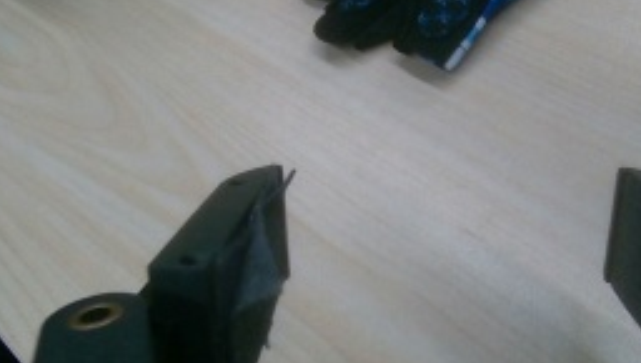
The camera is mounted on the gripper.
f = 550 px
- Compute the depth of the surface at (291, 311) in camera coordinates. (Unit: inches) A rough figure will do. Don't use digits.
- Six inches.
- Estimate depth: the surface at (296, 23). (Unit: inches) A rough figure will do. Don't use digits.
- Eight inches.
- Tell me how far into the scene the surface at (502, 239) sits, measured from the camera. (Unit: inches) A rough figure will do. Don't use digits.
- Five inches.
